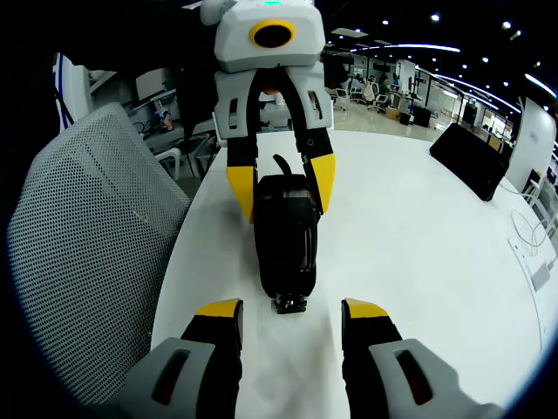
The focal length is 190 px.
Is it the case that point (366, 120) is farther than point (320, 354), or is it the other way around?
point (366, 120)

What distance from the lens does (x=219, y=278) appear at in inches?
6.53

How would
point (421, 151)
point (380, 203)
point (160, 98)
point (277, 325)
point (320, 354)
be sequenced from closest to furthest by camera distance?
point (320, 354), point (277, 325), point (380, 203), point (421, 151), point (160, 98)

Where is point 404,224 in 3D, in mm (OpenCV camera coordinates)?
(154, 13, 204)

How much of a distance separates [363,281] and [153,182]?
0.912ft

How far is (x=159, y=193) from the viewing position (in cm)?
21.1

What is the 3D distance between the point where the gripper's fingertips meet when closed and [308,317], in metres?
0.029

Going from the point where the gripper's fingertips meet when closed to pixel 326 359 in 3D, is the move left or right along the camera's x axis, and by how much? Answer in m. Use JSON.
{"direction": "right", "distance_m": 0.027}

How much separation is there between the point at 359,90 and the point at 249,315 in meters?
5.624

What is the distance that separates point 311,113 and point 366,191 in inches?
6.71

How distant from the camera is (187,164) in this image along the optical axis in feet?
3.659

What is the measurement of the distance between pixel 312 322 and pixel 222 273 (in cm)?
9.7

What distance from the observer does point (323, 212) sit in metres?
0.147

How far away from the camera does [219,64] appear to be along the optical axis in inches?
3.88

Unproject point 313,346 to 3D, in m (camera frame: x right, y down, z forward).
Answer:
(0.021, 0.103, 0.117)

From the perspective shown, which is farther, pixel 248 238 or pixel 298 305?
pixel 248 238

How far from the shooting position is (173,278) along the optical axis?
0.162 m

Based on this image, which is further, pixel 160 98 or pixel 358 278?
pixel 160 98

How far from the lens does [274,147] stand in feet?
1.244

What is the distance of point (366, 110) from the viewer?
3.796 m

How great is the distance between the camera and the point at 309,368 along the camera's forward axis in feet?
0.338

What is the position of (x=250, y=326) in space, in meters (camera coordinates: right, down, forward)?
(-0.029, 0.092, 0.131)

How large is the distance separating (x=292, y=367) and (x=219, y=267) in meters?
0.118

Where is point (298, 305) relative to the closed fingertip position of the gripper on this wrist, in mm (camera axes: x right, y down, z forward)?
(6, 10, 8)

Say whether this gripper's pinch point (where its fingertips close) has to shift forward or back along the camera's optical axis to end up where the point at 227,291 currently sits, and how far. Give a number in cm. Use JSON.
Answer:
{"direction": "forward", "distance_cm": 2.9}

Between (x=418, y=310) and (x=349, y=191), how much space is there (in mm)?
185

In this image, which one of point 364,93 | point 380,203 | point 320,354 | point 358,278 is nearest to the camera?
point 320,354
